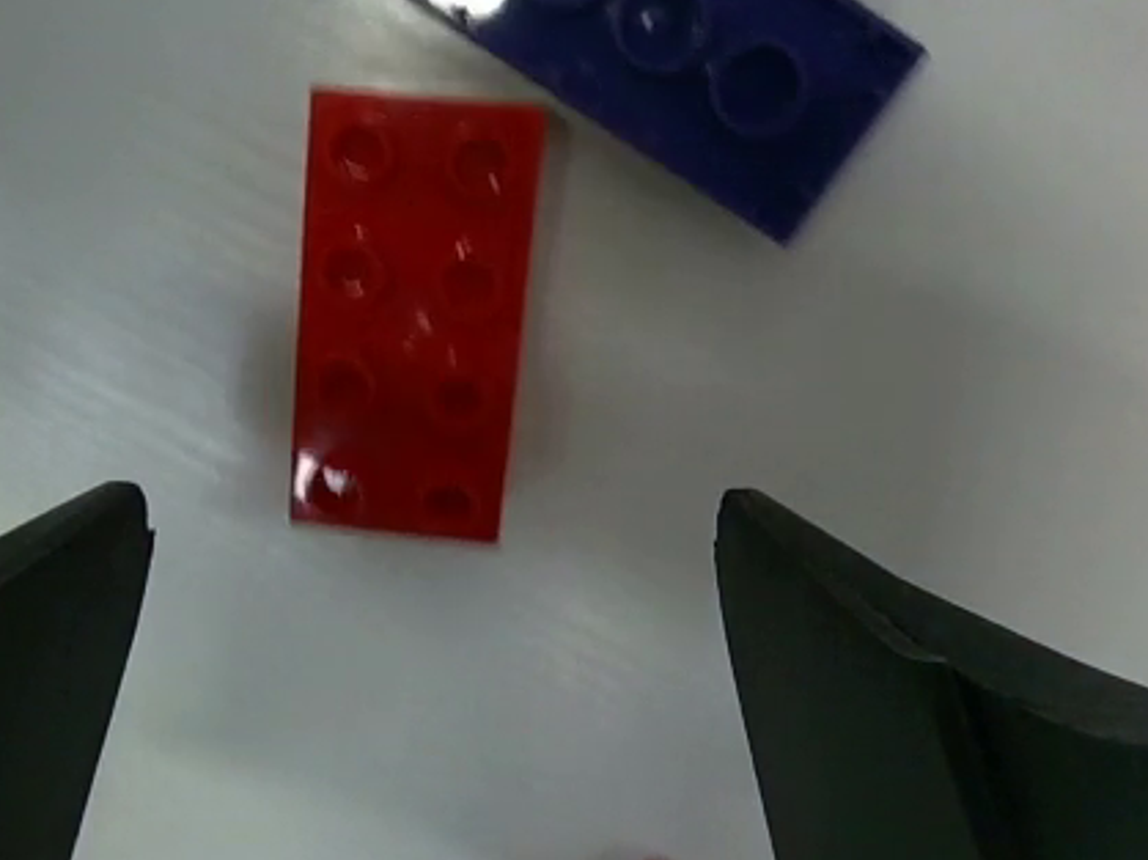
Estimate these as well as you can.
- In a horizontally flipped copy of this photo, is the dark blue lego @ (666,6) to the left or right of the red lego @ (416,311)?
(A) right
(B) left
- B
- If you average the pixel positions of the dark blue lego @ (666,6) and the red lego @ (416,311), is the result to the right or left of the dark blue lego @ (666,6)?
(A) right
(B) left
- B
